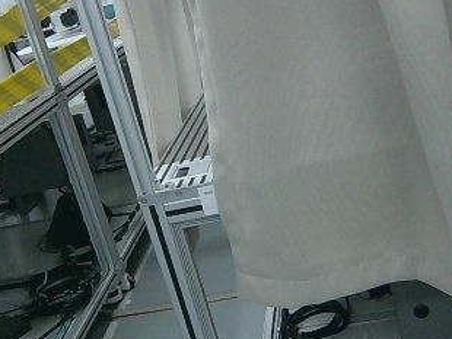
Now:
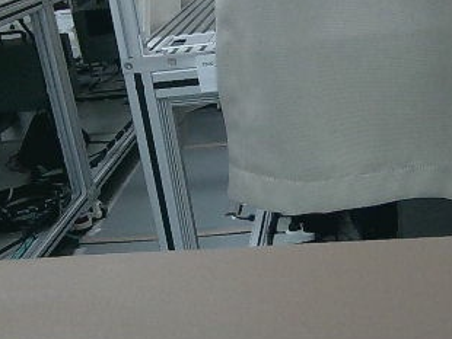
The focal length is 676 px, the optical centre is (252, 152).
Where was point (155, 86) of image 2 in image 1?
[167, 214]
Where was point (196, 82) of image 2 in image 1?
[200, 208]
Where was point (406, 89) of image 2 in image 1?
[372, 198]
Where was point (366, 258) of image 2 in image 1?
out of view
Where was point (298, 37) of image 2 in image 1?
[278, 167]
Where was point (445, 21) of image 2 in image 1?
[396, 142]
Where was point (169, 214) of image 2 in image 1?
[190, 315]
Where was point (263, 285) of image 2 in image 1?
out of view
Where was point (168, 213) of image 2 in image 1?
[189, 314]
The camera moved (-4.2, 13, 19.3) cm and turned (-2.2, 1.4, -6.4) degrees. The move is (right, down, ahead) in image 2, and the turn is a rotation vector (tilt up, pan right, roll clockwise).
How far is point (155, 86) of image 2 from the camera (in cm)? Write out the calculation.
Same point in image 1: (167, 214)
Lens distortion: small
Corrected for the turn = (167, 214) rotated by (2.2, -1.4, 6.4) degrees = (145, 177)
Parallax in y = 177 - 86 = 91 px
Pixels from centre = 177 - 152 = 25 px
Depth = (focal length * move down - pixels from centre * move ahead) / parallax = (676 * 13 - 25 * 19.3) / 91 = (8788 - 482.5) / 91 = 8305.5 / 91 = 91.3 cm
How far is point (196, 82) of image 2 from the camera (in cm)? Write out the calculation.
Same point in image 1: (200, 208)
Lens distortion: small
Corrected for the turn = (200, 208) rotated by (2.2, -1.4, 6.4) degrees = (179, 175)
Parallax in y = 175 - 82 = 93 px
Pixels from centre = 175 - 152 = 23 px
Depth = (focal length * move down - pixels from centre * move ahead) / parallax = (676 * 13 - 23 * 19.3) / 93 = (8788 - 443.9) / 93 = 8344.1 / 93 = 89.7 cm
